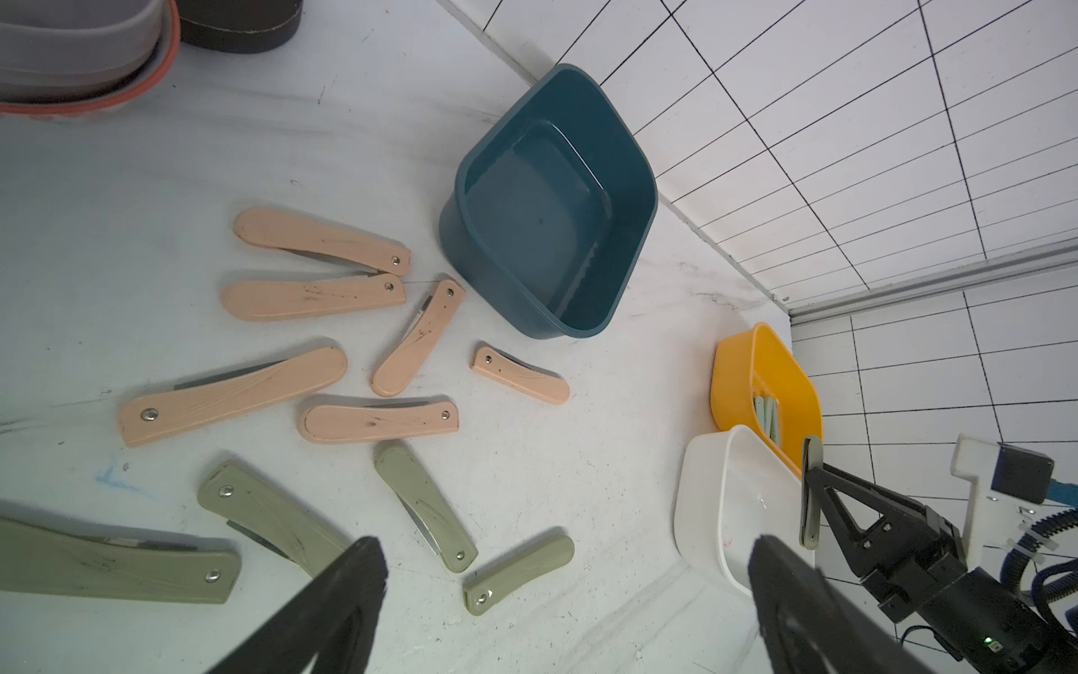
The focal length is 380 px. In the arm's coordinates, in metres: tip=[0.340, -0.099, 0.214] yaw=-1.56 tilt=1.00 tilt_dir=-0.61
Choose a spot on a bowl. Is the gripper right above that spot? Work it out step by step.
Bowl: at (548, 212)
Going straight down, the gripper lands at: (346, 498)
Gap right in the image ≈ 0.151 m
Gap up in the image ≈ 0.250 m
Image right, in the arm's axes = (cos(yaw), sin(yaw)) = (cos(-1.56), sin(-1.56)) = (0.011, -1.000)
Image up, in the arm's axes = (-sin(yaw), cos(yaw)) = (1.000, 0.011)
Move = gap right · image right + gap up · image up = 0.151 · (0.011, -1.000) + 0.250 · (1.000, 0.011) = (0.252, -0.148) m
Target = tip + move = (0.340, -0.099) + (0.252, -0.148) = (0.592, -0.247) m
Distance to move = √(0.252² + (-0.148)²) = 0.292 m
Lined up (within 0.02 m)? 0.292 ≥ 0.02, so no
